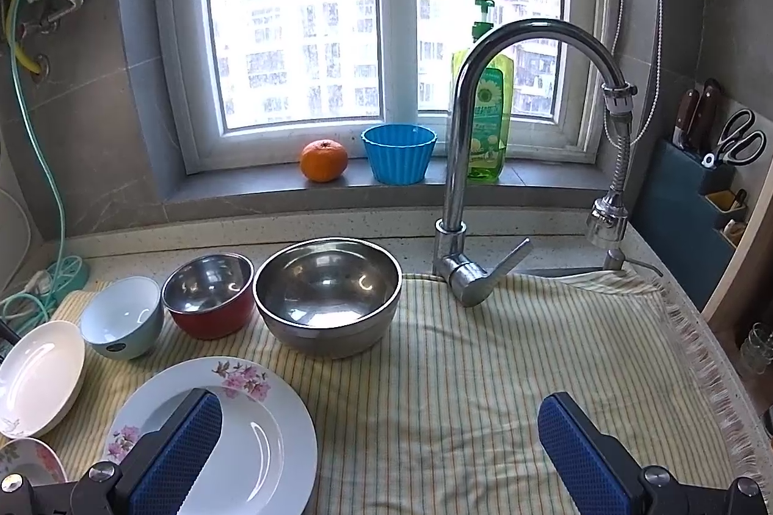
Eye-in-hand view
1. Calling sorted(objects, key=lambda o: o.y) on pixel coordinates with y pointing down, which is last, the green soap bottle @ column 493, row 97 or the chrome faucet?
the chrome faucet
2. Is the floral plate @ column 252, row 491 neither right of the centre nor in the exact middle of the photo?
yes
